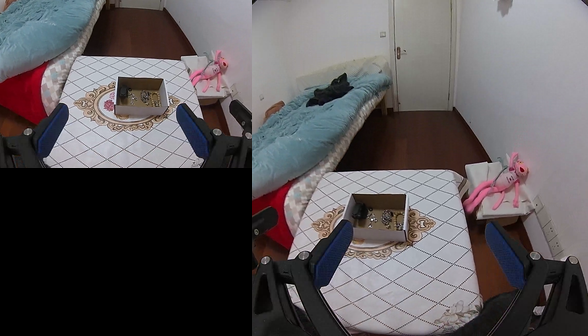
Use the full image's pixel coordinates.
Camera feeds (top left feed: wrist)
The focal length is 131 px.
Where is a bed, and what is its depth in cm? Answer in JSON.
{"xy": [30, 27], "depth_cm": 51.6}
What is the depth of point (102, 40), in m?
1.52
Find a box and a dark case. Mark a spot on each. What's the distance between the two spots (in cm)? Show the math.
Box: pixel (141, 110), depth ≈ 40.7 cm
Dark case: pixel (122, 91), depth ≈ 44.5 cm
Difference across the image ≈ 8.0 cm
Depth difference = 44.5 - 40.7 = 3.8 cm
Total distance = sqrt(difference across the image^2 + depth difference^2) = sqrt(8.0^2 + 3.8^2) = 8.9 cm
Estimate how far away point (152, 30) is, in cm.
174.0
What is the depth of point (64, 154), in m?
0.32
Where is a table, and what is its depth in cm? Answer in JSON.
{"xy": [98, 151], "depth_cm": 34.1}
